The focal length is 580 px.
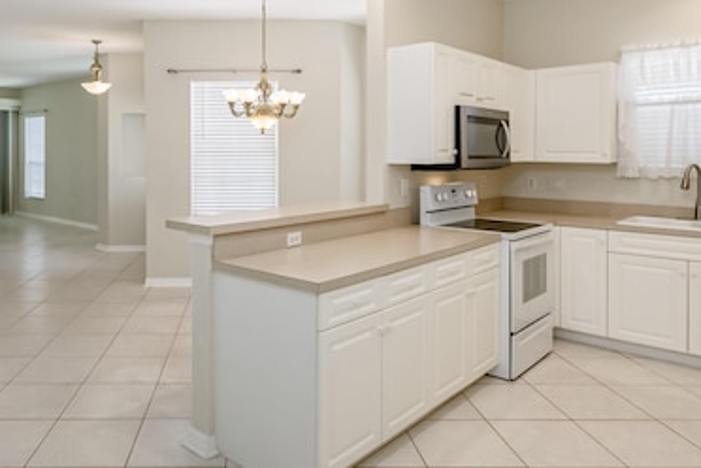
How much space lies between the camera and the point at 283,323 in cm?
242

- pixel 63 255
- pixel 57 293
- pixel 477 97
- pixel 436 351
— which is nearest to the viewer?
pixel 436 351

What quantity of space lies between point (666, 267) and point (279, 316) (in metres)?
2.88

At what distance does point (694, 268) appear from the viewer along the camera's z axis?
161 inches

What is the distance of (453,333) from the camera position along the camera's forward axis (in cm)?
329

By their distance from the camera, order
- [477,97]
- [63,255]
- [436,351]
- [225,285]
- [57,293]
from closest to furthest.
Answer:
[225,285], [436,351], [477,97], [57,293], [63,255]

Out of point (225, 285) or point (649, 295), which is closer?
point (225, 285)

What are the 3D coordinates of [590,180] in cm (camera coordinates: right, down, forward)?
(191, -46, 509)

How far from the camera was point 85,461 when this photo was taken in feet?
8.60

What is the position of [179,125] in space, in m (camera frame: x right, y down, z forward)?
(-1.79, -1.13, 5.84)

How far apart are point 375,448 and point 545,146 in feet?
10.3

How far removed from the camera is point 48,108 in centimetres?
1037

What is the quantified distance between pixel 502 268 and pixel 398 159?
3.04ft

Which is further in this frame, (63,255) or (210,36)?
(63,255)

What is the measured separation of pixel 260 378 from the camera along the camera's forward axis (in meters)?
2.53

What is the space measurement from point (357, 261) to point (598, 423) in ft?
5.28

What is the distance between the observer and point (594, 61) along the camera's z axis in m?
4.90

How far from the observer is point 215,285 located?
2.68m

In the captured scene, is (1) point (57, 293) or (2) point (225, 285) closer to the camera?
(2) point (225, 285)

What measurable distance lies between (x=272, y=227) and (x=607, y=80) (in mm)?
3112

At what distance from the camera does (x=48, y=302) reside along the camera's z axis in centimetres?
521

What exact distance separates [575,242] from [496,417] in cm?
166

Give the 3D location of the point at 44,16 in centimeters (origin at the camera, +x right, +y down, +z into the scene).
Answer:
(-310, -220, 534)
